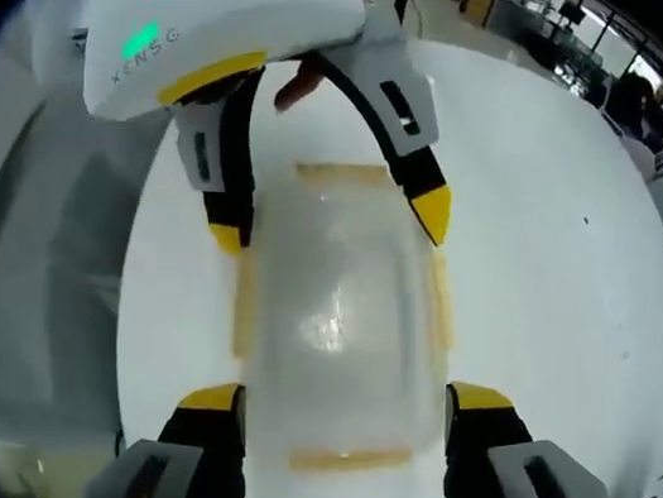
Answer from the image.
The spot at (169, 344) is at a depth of 7.5 inches.
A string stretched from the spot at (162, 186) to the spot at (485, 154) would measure 15.7 inches.
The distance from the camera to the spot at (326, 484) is 5.8 inches.
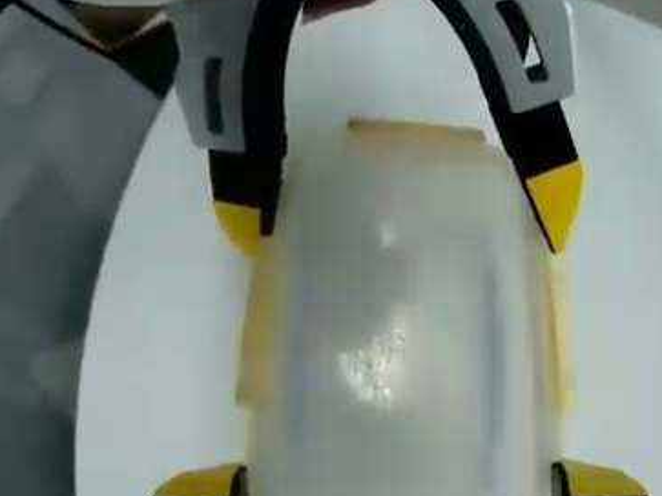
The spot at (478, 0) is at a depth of 3.1 inches.
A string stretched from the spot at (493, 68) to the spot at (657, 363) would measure 8.5 inches.
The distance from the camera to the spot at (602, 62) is 11.7 inches.
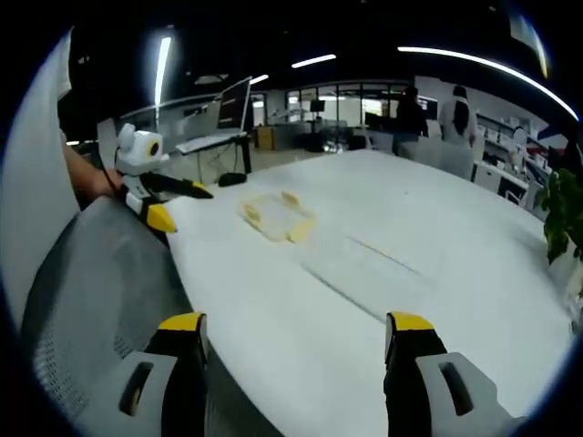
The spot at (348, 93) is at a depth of 162.2 inches.
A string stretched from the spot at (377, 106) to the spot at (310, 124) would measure 73.3 inches.
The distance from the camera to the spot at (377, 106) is 152.4 inches.
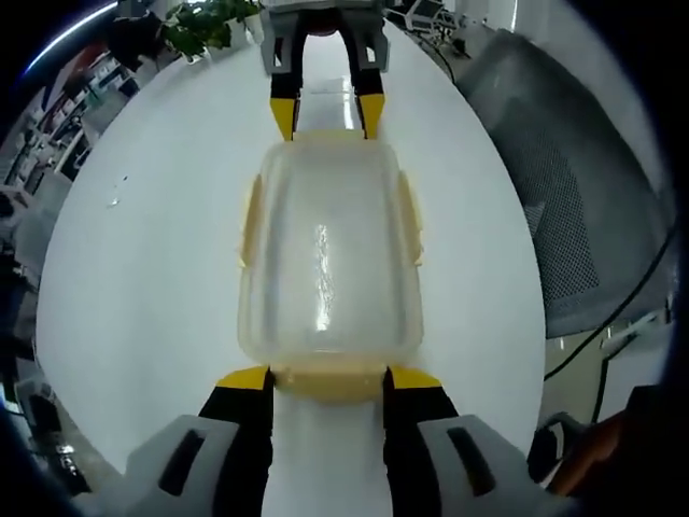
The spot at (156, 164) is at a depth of 10.4 inches.
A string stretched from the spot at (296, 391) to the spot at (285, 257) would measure 3.1 inches.
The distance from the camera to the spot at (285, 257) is 5.5 inches.
